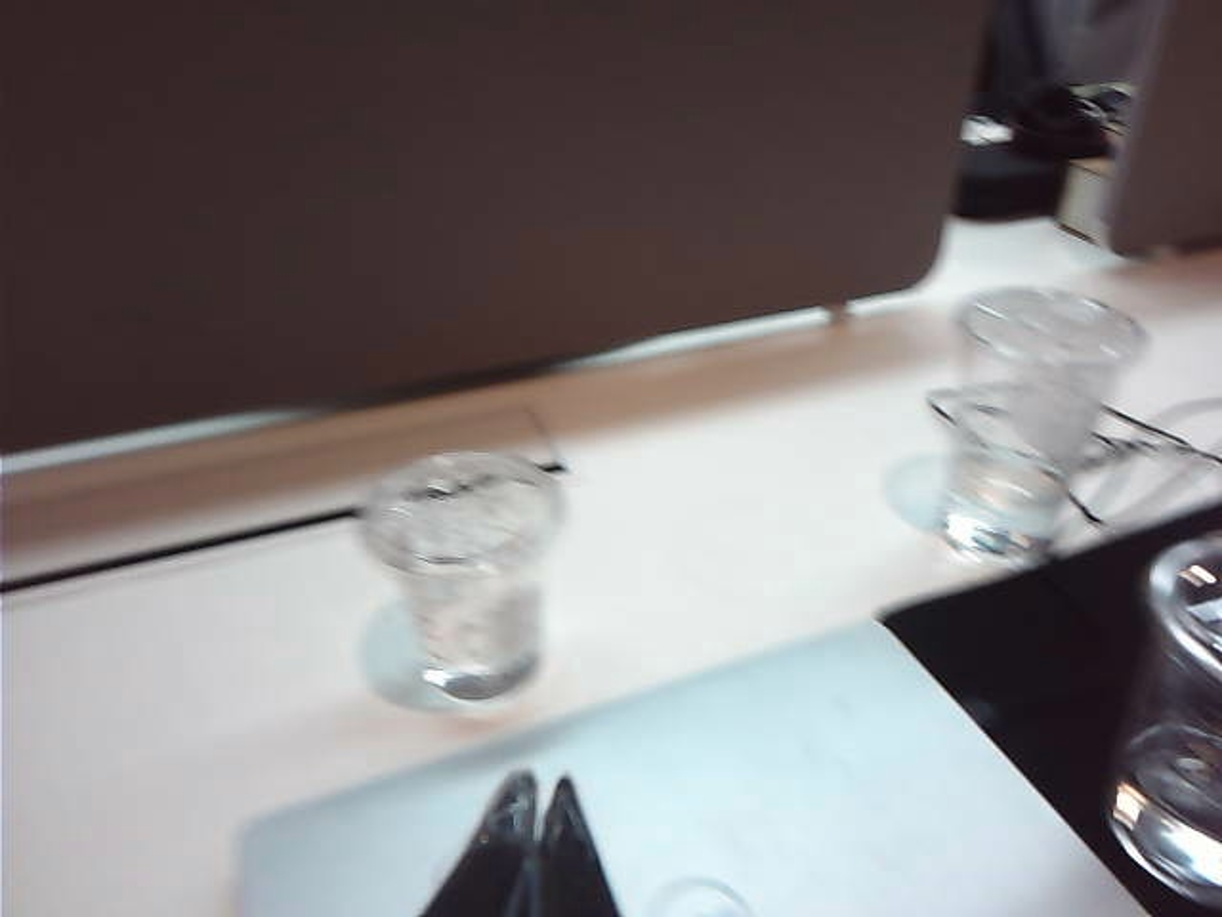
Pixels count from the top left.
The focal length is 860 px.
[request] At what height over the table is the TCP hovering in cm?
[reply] The tips are 26.6 centimetres up.
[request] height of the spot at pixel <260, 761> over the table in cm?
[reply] Its height is 0.0 centimetres.
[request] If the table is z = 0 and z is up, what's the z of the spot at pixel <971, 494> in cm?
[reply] It's 4.1 centimetres up.
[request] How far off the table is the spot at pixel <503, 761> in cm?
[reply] It's 1.9 centimetres up.
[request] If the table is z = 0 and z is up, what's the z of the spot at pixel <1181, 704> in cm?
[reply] Its height is 9.4 centimetres.
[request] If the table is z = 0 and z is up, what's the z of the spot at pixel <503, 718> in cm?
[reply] Its height is 0.0 centimetres.
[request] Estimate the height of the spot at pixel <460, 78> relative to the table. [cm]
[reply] Its height is 24.0 centimetres.
